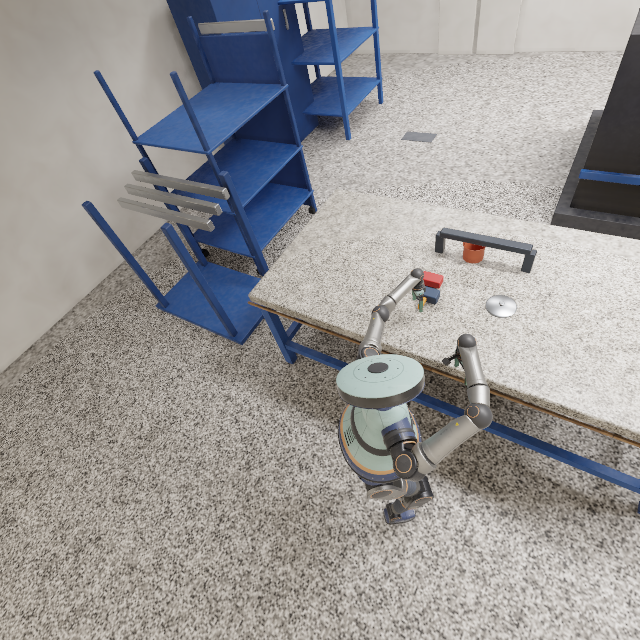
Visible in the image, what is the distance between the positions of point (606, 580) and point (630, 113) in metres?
2.947

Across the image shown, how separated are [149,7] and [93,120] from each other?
1303 mm

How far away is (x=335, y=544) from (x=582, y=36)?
6.920 m

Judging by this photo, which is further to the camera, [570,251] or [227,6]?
[227,6]

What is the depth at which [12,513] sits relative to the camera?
2.854 meters

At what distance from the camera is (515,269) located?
2.234 meters

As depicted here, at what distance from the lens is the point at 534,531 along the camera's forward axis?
2163 mm

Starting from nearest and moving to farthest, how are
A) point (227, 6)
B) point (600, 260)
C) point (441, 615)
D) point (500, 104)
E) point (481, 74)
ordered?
point (441, 615), point (600, 260), point (227, 6), point (500, 104), point (481, 74)

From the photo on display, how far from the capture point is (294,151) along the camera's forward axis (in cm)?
373.2

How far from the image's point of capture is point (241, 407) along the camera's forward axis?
3.018 meters

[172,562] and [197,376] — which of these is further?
[197,376]

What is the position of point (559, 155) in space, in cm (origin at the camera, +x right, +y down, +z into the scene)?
(253.5, -174.1, 413.0)

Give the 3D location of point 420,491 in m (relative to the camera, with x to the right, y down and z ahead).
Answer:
(0.496, 0.846, 1.925)

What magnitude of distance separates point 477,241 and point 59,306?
4.056m

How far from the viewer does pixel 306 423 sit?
2.829 metres

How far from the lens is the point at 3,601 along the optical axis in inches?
98.10

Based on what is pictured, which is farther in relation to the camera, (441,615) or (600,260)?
(600,260)

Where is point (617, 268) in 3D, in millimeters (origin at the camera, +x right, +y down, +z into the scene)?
(1602, -277, 2101)

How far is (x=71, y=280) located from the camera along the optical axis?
160.60 inches

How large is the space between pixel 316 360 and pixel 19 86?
3363 millimetres

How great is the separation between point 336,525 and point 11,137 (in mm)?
4007

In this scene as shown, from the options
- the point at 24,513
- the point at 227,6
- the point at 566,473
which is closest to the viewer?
the point at 566,473

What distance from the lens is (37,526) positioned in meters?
2.754
